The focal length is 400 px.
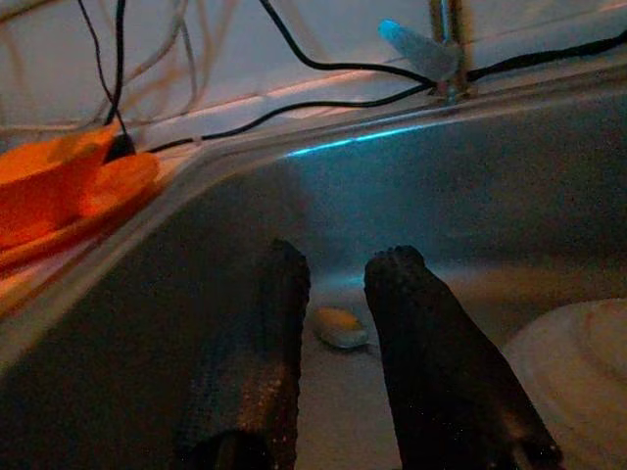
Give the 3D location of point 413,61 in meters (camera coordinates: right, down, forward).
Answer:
(0.088, -0.147, 0.342)

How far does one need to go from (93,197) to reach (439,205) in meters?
0.34

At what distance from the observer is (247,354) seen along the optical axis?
2.42 inches

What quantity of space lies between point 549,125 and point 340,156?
18.0 centimetres

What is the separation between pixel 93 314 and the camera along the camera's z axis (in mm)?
253

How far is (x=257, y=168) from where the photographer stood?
1.286 ft

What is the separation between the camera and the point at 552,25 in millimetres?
375

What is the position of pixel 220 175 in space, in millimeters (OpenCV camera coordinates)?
(-93, -51, 384)

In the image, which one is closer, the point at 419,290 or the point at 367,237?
the point at 419,290

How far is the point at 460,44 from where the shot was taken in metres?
0.35

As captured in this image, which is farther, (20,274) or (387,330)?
(20,274)

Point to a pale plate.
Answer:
(577, 362)

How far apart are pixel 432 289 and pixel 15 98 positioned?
696 mm

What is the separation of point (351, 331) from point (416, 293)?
33.2 cm

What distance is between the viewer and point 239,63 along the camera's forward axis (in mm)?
467

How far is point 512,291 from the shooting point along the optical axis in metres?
0.37

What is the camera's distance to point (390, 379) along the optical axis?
3.02 inches

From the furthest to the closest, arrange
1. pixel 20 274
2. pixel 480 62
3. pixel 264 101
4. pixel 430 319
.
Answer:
pixel 264 101 > pixel 480 62 > pixel 20 274 > pixel 430 319
